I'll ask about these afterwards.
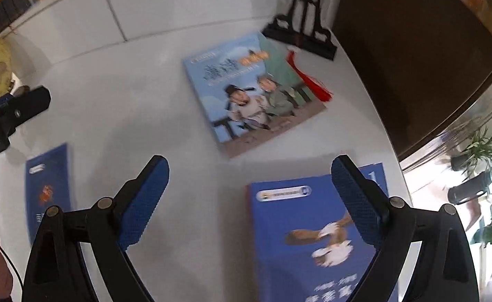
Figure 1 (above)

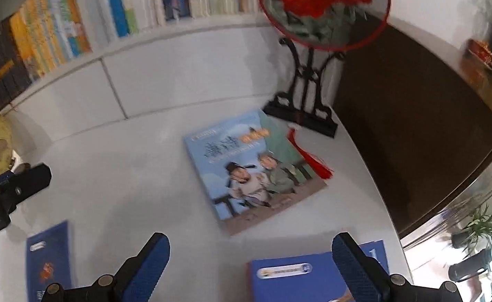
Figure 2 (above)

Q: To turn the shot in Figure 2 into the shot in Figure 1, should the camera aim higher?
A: No
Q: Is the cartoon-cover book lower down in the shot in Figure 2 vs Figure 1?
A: Yes
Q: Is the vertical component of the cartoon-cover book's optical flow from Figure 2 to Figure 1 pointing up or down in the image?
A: Up
